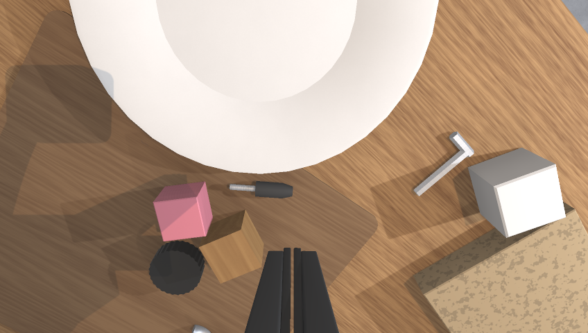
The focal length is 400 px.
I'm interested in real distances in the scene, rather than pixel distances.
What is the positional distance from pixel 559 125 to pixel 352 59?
153 millimetres

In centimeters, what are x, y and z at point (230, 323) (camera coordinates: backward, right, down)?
(-31.8, -5.1, 12.6)

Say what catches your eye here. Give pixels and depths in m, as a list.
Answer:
- cap (177, 268): 0.285 m
- cube (232, 247): 0.261 m
- box (514, 282): 0.284 m
- hex key (448, 164): 0.275 m
- block (183, 211): 0.255 m
- plug (266, 189): 0.271 m

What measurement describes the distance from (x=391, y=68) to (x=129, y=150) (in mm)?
180

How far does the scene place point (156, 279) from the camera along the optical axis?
287 millimetres

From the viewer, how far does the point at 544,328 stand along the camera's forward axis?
0.977 feet

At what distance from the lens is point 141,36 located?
9.40 inches

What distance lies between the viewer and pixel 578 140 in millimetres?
277

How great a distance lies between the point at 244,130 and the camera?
25.7 cm

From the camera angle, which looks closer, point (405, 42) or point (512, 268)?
point (405, 42)

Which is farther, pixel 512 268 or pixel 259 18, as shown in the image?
pixel 512 268

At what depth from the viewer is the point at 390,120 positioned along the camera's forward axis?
270 mm

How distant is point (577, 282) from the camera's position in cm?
28.5

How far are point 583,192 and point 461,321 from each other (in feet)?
0.42

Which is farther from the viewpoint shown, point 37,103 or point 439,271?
point 439,271

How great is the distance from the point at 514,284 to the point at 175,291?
0.803ft

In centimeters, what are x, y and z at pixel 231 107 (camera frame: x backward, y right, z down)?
(-25.6, -4.0, -3.8)

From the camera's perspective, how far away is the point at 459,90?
26.4 cm
